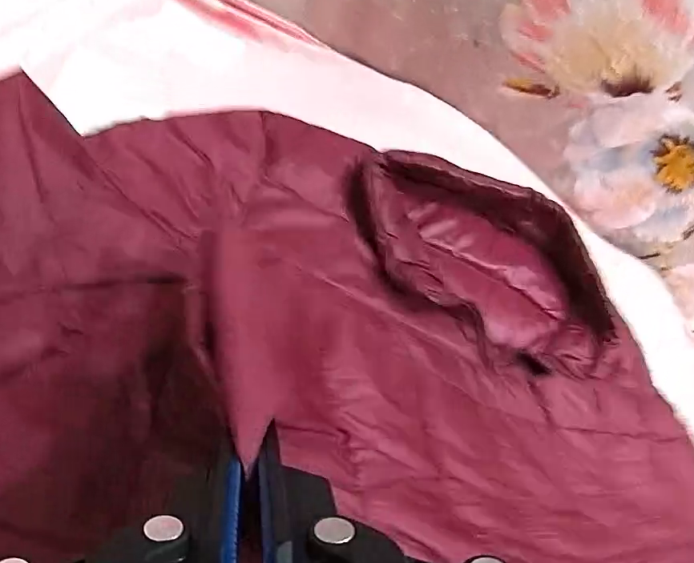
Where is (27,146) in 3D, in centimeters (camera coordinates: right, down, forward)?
(-14.9, -6.7, 19.3)

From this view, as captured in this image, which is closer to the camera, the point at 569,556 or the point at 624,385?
the point at 569,556

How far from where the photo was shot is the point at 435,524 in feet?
0.680

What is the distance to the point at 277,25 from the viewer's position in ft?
1.383

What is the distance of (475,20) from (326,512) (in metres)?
0.422

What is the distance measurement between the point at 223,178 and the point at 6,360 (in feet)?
0.525

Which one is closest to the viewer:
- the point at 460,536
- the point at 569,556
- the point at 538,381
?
the point at 460,536

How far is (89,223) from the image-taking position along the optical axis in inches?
8.15

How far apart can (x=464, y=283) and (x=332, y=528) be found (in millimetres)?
267

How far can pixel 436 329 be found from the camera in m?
0.296

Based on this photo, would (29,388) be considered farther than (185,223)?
No

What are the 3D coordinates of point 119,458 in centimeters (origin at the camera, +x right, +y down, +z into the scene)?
(-8.2, 6.5, 15.8)

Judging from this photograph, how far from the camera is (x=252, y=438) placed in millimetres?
102

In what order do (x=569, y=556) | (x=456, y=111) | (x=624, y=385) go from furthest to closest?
(x=456, y=111) → (x=624, y=385) → (x=569, y=556)

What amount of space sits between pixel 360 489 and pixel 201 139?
21.7 centimetres

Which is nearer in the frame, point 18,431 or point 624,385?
point 18,431

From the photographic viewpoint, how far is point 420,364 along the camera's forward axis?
0.892 ft

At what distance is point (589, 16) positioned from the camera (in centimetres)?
34.0

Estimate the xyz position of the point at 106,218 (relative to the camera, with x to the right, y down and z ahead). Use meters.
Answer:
(-0.114, -0.032, 0.215)

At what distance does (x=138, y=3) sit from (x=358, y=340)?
33.9cm

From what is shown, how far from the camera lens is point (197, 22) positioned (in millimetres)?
381

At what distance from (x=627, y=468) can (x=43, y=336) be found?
38.6 centimetres

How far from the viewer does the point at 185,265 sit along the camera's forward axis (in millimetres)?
228
